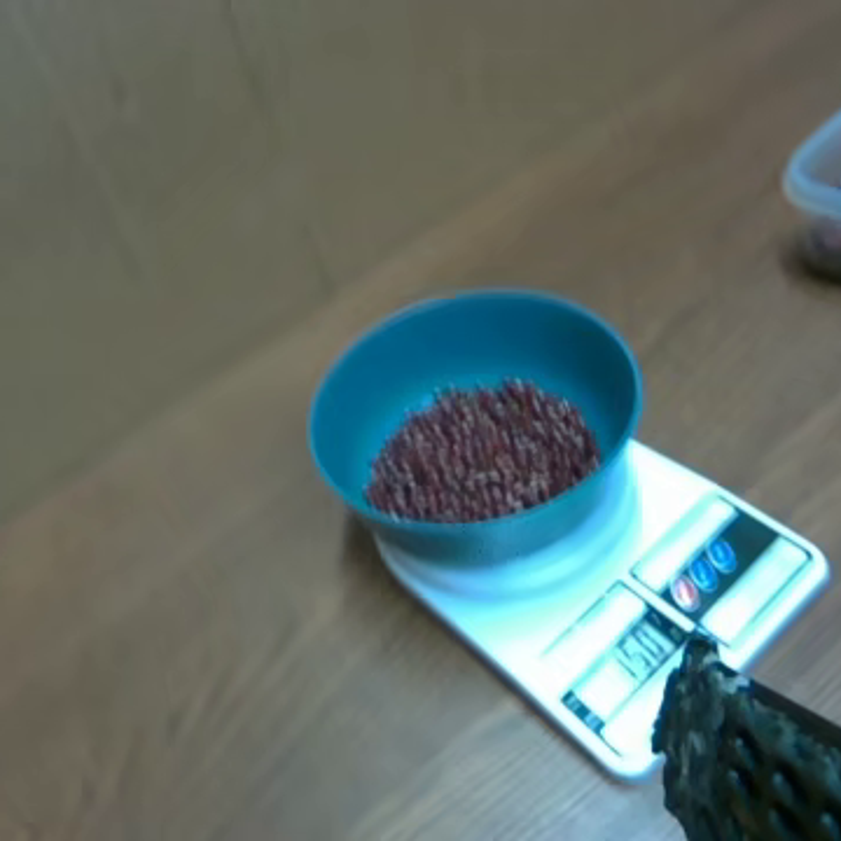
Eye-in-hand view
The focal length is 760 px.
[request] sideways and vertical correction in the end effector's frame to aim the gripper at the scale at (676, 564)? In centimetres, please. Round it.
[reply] Right 18 centimetres, down 16 centimetres
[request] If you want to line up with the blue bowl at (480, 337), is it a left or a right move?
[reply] Right
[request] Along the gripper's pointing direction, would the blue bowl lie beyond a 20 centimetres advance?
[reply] Yes
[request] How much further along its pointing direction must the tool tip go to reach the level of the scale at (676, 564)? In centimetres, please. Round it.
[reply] 24 centimetres
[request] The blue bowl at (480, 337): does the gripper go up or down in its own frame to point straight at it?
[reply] Down
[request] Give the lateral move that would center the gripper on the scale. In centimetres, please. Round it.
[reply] Right 18 centimetres
